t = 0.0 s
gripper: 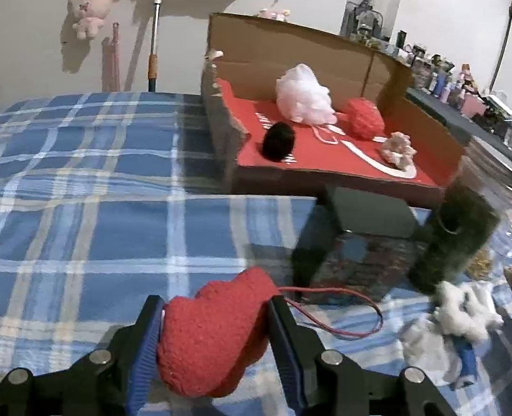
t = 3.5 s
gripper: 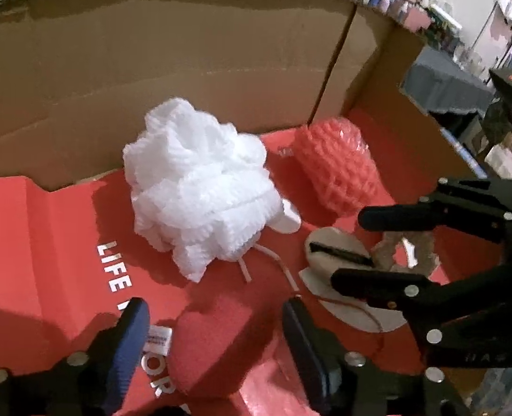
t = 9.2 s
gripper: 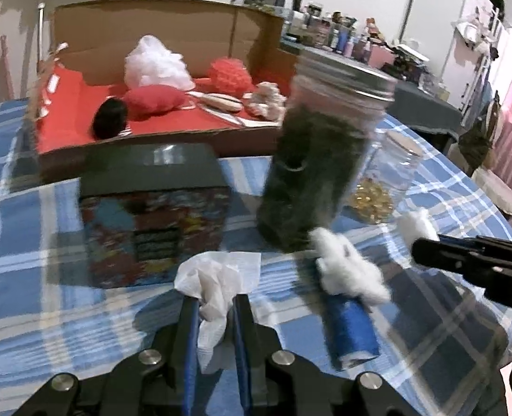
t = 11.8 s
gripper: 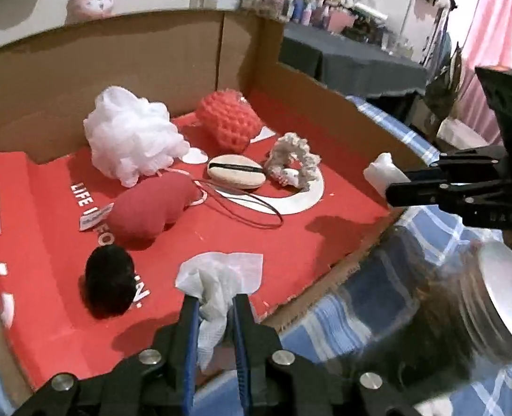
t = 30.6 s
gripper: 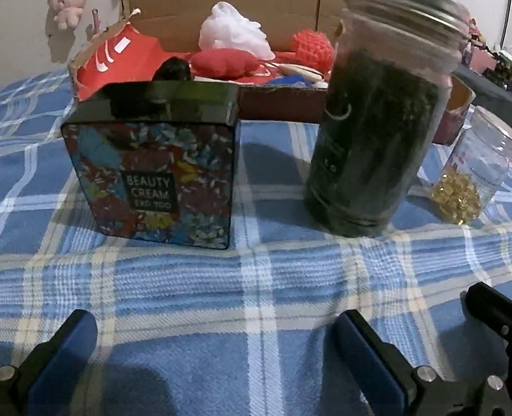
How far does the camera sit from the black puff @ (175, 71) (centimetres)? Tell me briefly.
22.9 cm.
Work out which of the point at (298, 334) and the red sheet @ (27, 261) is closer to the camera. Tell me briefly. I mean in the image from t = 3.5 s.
The point at (298, 334), by the look of it.
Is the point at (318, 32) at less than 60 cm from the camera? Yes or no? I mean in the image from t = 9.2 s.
No.
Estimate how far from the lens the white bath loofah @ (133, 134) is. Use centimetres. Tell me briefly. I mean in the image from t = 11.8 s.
Depth: 20.9 cm.
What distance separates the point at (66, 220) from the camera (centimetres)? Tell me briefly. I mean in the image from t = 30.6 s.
I'd say 13.3 cm.
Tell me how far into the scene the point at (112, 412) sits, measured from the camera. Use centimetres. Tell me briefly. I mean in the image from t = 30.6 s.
Roughly 7.2 cm.
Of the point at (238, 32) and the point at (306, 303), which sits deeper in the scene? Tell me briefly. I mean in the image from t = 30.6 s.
The point at (238, 32) is farther.
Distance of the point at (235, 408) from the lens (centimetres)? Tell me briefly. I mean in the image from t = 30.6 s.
The point at (235, 408) sits about 8.2 cm away.
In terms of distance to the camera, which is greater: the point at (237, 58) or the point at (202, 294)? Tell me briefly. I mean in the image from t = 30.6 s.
That's the point at (237, 58).
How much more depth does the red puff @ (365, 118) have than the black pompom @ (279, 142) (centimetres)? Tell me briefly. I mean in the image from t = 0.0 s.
Roughly 11.8 cm.
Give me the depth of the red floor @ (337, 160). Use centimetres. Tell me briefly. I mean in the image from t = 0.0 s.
Estimated at 33.7 cm.
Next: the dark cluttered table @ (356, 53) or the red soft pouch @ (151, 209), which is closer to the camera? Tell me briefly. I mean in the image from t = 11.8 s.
The red soft pouch is closer to the camera.
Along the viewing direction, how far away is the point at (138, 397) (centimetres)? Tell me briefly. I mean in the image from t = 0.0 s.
Estimated at 6.4 cm.
